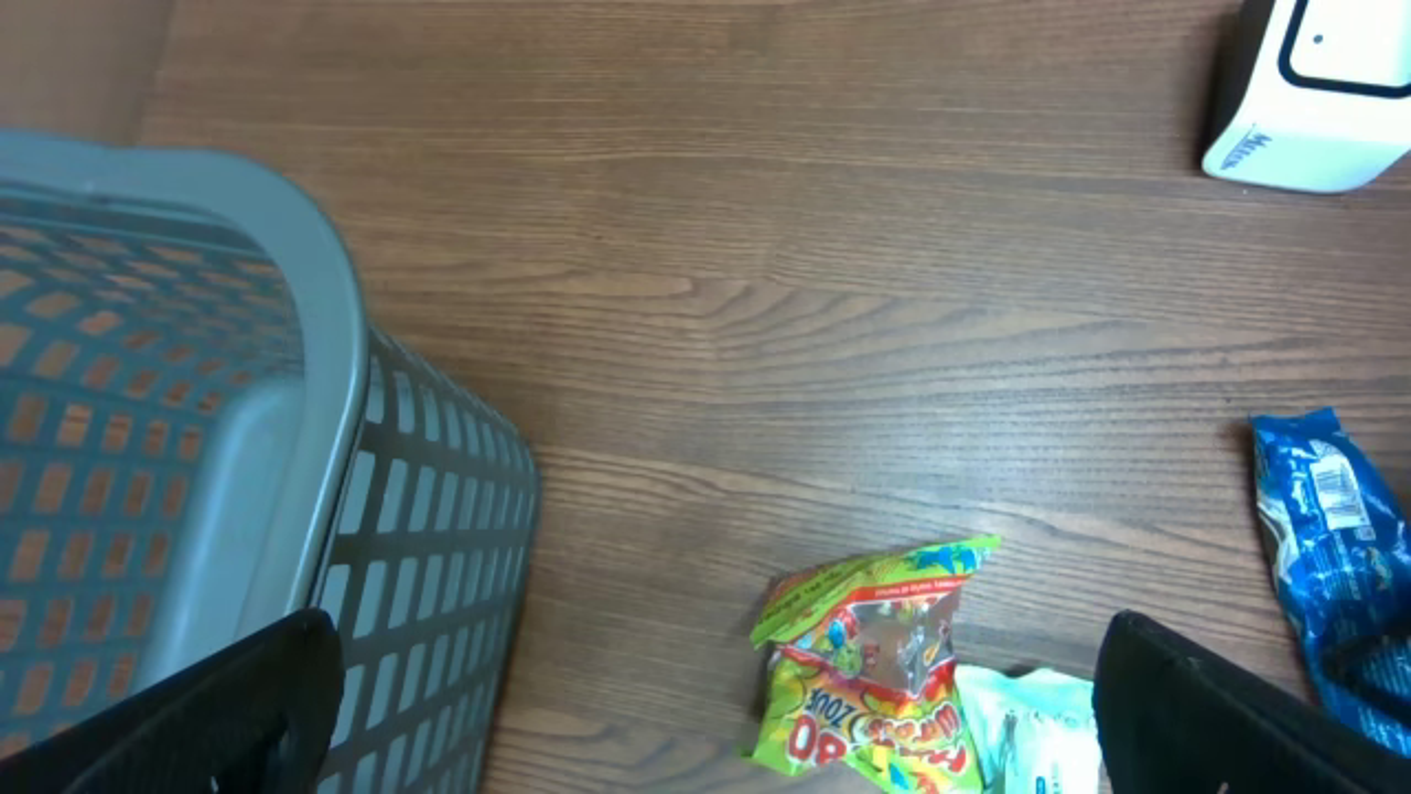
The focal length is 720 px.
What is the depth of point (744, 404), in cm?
46.2
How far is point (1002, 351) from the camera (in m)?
0.443
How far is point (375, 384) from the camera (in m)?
0.239
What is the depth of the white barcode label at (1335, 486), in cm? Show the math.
Real size ≈ 3.7 cm
Edges: (1326, 458), (1349, 527)
Size in the image = √((1349 − 1326)² + (527 − 458)²) = 73 px
Depth = focal length × real size ÷ size in the image = 720 × 3.7 ÷ 73 = 36.5 cm
